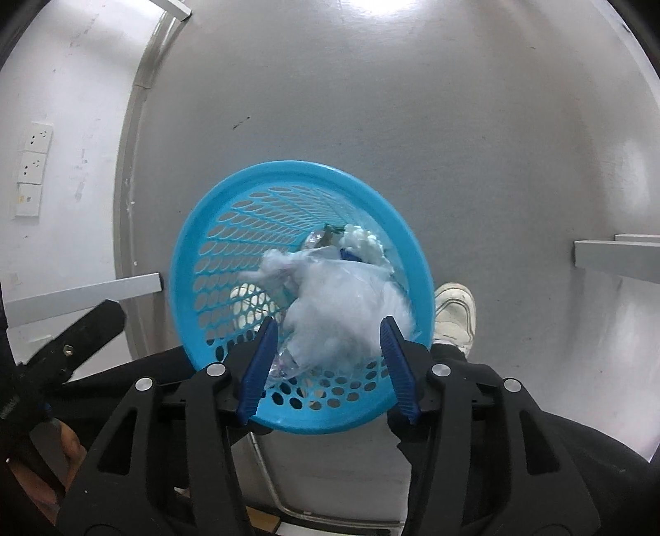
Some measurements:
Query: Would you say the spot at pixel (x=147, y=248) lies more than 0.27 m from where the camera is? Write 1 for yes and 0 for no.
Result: 1
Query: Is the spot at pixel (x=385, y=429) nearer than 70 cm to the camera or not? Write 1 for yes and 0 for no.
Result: 1
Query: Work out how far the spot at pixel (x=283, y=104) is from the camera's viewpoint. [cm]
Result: 46.1
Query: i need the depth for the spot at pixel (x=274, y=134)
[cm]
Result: 47.1
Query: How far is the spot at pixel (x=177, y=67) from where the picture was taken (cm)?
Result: 55.0
